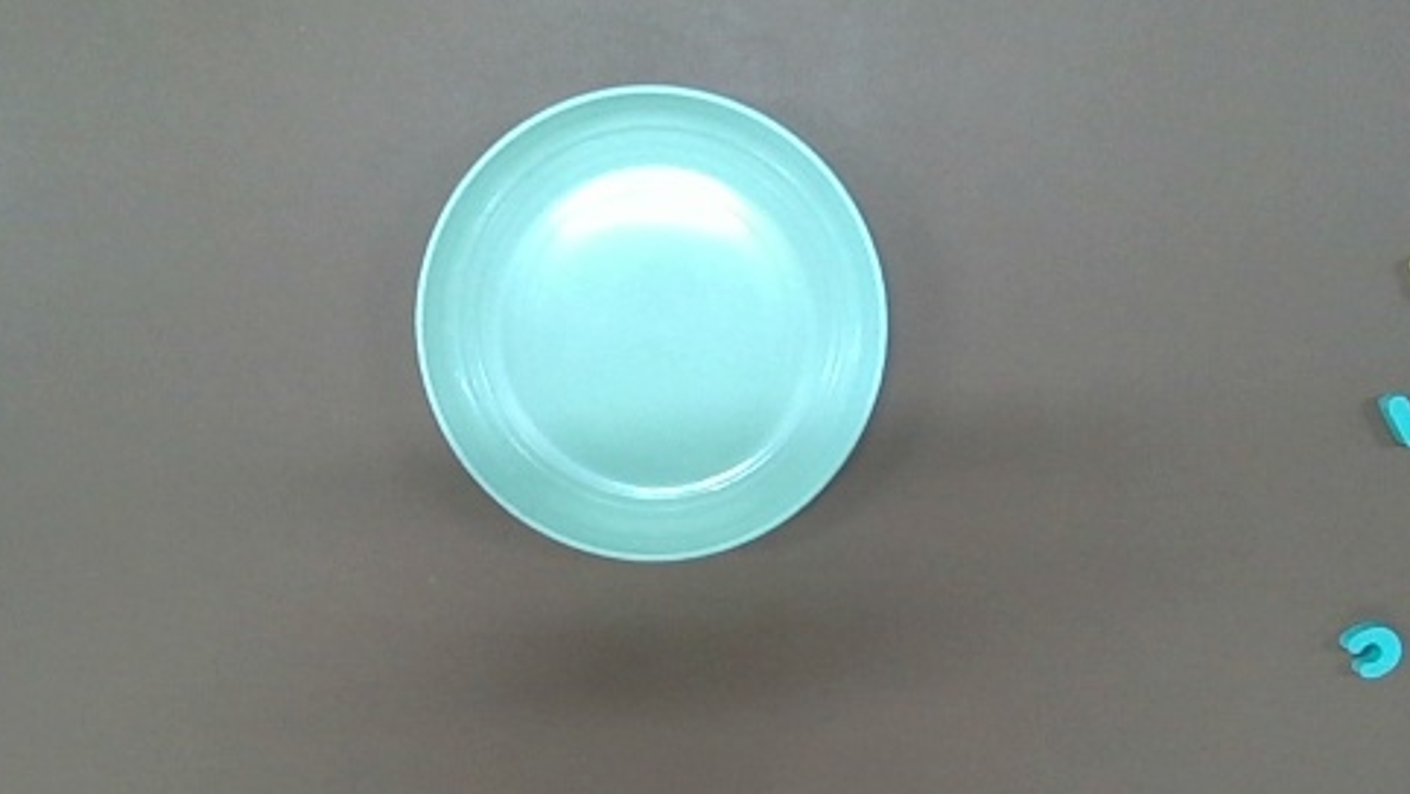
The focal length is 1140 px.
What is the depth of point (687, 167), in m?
0.474
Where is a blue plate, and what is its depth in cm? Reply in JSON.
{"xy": [649, 319], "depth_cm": 49.1}
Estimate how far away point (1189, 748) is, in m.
0.533
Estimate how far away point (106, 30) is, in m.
0.479
